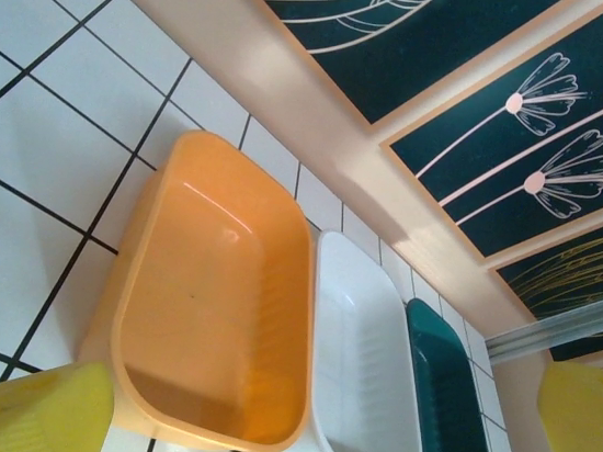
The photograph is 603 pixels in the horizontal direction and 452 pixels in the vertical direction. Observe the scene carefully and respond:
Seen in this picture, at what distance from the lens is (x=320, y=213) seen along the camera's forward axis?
1.989ft

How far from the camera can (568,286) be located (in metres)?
0.805

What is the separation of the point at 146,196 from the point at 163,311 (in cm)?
8.9

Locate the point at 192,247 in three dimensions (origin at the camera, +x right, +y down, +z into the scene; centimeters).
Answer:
(-9.7, 1.9, 39.0)

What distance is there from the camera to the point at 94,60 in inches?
15.91

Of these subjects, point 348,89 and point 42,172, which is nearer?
point 42,172

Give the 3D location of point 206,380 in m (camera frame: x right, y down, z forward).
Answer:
(-0.073, 0.119, 0.338)

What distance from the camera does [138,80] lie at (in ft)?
1.438

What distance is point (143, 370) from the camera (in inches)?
11.96

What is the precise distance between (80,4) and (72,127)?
155 millimetres

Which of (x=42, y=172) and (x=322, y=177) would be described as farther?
(x=322, y=177)

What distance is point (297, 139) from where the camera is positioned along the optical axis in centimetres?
61.3

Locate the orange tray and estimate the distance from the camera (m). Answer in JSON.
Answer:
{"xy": [209, 287], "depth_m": 0.383}

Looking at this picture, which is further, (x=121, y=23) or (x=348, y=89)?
(x=348, y=89)

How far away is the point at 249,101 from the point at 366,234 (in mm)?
275

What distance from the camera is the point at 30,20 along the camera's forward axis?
1.208 ft

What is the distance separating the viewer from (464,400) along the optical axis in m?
0.575

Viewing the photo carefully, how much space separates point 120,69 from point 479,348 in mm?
805
